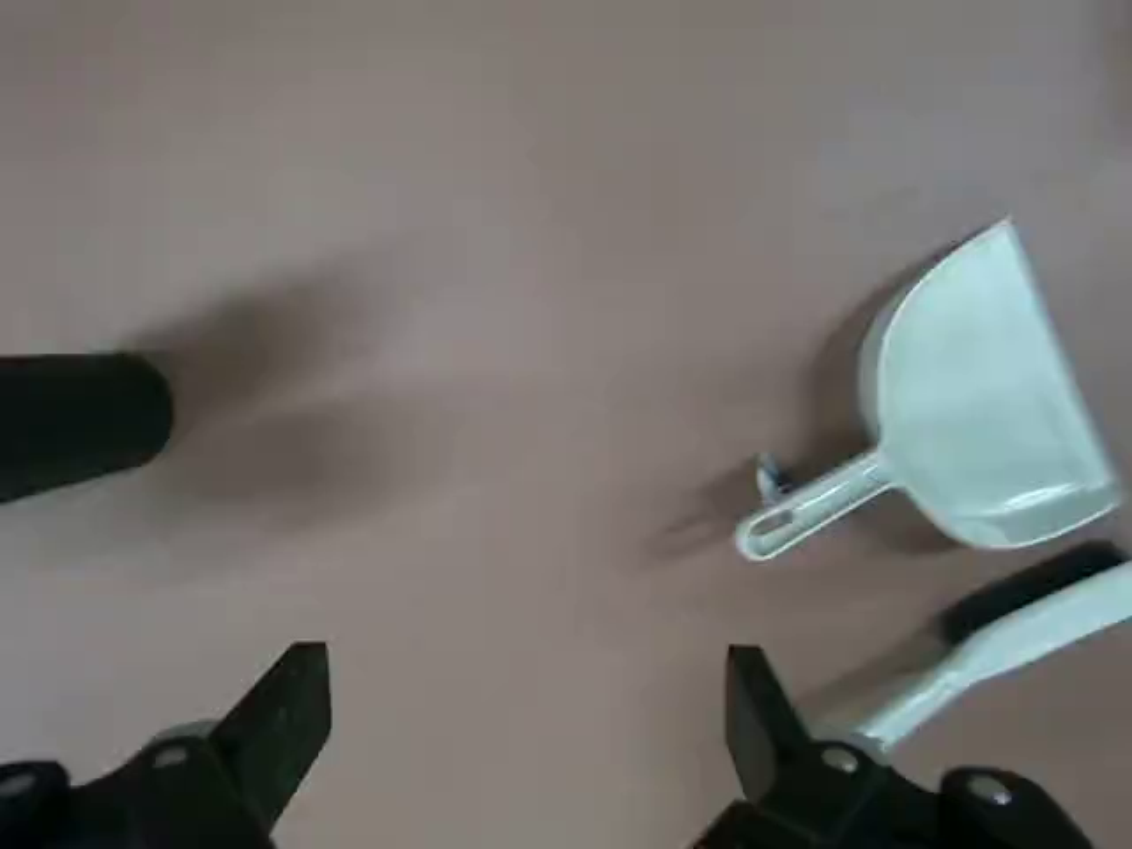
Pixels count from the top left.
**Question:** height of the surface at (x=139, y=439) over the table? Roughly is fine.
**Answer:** ~4 centimeters

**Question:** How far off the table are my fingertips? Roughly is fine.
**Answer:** ~40 centimeters

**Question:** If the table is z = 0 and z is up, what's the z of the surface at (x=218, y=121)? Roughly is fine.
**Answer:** ~0 centimeters

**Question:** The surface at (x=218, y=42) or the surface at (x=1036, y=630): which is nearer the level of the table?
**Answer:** The surface at (x=218, y=42)

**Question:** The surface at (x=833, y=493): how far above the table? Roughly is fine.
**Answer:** ~7 centimeters

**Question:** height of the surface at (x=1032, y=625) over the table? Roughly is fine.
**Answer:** ~6 centimeters

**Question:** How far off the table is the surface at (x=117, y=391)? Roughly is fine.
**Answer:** ~6 centimeters

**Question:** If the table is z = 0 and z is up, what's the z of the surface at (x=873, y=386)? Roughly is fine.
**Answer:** ~2 centimeters

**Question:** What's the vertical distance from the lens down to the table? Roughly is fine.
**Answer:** ~55 centimeters

